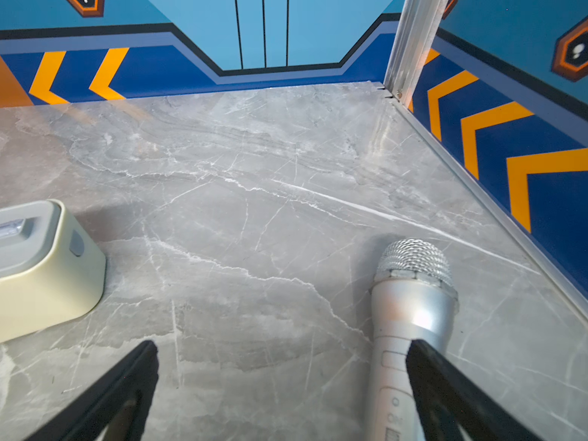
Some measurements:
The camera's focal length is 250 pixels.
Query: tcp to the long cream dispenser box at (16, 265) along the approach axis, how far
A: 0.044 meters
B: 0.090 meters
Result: A
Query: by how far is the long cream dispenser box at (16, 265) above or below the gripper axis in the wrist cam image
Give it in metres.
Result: up 0.003 meters
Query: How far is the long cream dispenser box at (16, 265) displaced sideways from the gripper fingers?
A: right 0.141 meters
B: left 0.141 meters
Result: B
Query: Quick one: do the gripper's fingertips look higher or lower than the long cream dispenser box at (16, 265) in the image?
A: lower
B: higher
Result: A
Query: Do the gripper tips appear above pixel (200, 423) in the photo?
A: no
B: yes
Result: B
